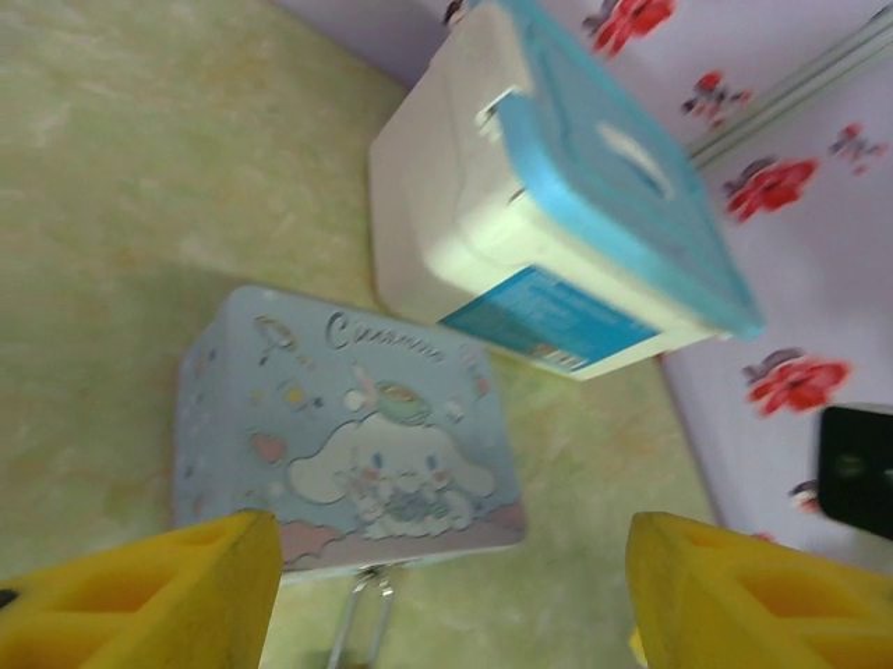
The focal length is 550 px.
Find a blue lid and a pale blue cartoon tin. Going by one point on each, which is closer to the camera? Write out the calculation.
Blue lid: pixel (568, 131), depth ≈ 34.9 cm
Pale blue cartoon tin: pixel (345, 421), depth ≈ 26.1 cm
Comparison: 26.1 < 34.9
Answer: pale blue cartoon tin
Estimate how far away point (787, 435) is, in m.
0.695
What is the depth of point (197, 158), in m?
0.368
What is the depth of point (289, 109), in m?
0.458
